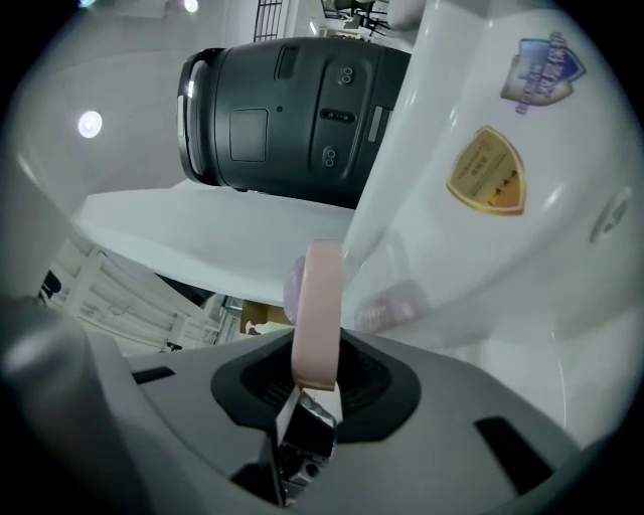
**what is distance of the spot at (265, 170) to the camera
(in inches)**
17 inches

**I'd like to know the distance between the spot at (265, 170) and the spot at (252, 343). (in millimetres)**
495 millimetres

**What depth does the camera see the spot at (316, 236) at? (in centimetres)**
35 centimetres

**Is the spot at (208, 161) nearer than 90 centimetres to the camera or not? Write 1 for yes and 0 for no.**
1

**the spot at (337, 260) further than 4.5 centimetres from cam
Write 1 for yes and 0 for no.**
1

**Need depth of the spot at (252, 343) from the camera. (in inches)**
3 inches

